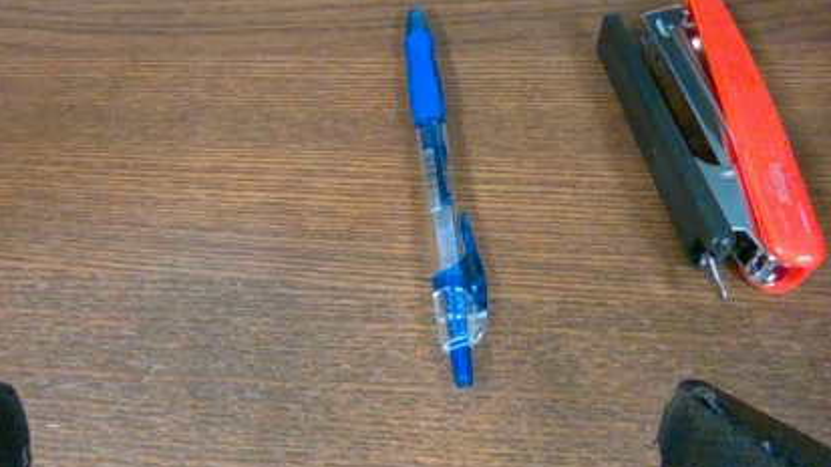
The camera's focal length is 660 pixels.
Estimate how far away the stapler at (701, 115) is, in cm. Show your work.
Real size ≈ 10.1 cm
Opposite edges: (656, 11), (779, 291)
Size in the image = √((779 − 656)² + (291 − 11)²) = 306 px
Distance from the camera = focal length × real size / size in the image = 660 × 10.1 / 306 = 21.8 cm
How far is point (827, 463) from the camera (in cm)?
6.7
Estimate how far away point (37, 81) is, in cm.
27.6
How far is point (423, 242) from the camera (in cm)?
21.3
